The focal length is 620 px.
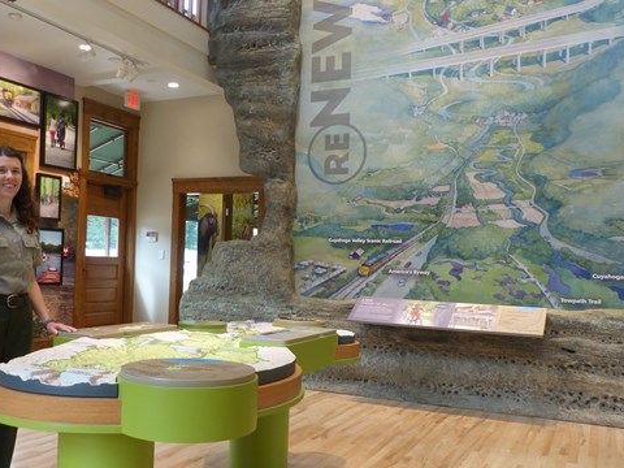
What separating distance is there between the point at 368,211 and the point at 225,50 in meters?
2.31

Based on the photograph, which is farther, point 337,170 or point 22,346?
point 337,170

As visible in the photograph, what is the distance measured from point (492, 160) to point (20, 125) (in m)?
5.05

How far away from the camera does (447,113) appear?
5.80 metres

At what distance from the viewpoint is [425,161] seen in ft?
19.1

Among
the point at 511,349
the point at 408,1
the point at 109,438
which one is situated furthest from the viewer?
the point at 408,1

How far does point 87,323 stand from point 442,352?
5.00 meters

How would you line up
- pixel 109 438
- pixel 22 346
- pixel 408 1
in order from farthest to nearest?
pixel 408 1
pixel 22 346
pixel 109 438

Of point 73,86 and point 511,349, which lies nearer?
point 511,349

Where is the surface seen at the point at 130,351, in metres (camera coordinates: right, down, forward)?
(-0.68, 0.44, 2.26)

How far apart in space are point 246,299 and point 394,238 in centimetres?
157

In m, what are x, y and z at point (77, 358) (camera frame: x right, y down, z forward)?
(-0.81, 0.43, 2.08)

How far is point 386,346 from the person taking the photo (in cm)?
557

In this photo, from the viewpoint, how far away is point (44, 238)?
719 cm

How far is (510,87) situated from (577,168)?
0.93 meters

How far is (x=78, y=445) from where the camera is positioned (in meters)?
1.88

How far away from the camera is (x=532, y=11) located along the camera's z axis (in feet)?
18.3

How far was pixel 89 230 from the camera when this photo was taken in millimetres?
8269

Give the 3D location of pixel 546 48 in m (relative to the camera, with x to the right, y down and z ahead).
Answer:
(2.04, -1.61, 5.53)

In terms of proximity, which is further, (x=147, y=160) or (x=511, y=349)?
(x=147, y=160)

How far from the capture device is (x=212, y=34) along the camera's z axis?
672 cm

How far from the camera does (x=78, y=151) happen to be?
7813 millimetres

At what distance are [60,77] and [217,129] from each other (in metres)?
2.14
